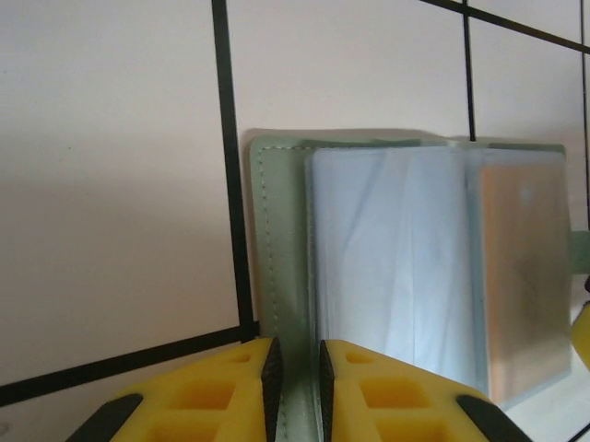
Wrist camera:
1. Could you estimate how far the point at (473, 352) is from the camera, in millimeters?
136 mm.
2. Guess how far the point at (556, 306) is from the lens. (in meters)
0.167 m.
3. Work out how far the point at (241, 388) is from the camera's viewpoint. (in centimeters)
6.7 cm.
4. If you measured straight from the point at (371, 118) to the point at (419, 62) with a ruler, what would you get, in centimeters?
3.2 cm.
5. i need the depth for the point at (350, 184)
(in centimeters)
10.9 cm.
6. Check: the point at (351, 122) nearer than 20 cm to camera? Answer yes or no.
Yes.
